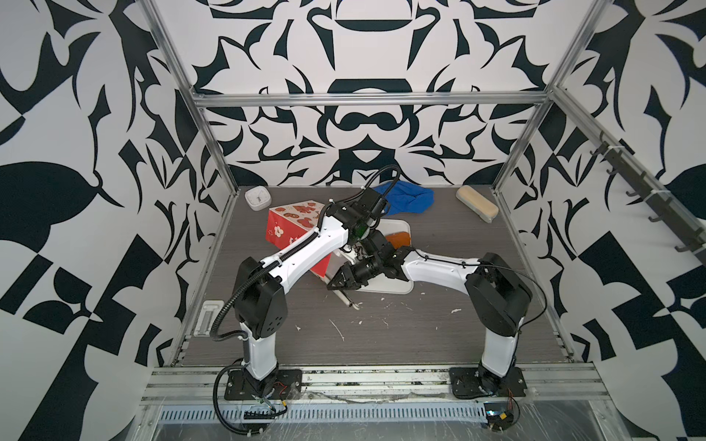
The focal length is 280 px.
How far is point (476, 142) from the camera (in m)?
1.107
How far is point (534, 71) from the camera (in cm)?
90.0
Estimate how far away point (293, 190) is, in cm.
121.0
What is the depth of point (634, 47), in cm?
67.8
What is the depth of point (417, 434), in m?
0.683
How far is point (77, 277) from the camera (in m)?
0.565
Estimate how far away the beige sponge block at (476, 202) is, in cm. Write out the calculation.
Real size ~ 18.8 cm
Edges: (457, 188), (496, 217)
Size in pixels = sqrt((496 - 457)**2 + (217 - 188)**2) = 49 px
Depth = focal length * real size / size in pixels = 280 * 18.8 / 49 = 107.4 cm
